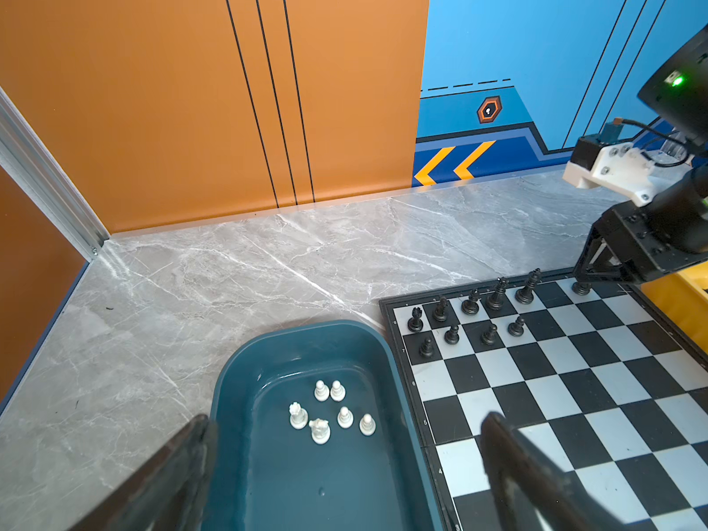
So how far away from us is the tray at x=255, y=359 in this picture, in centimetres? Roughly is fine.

30 centimetres.

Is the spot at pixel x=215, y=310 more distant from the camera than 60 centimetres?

No.

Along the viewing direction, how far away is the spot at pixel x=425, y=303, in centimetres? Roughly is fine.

38 centimetres.

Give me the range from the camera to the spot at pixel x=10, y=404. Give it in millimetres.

332 millimetres.

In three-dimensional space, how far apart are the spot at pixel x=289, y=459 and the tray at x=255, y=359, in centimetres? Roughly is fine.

9 centimetres.

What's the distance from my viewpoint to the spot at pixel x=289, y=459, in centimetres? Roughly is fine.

28 centimetres.

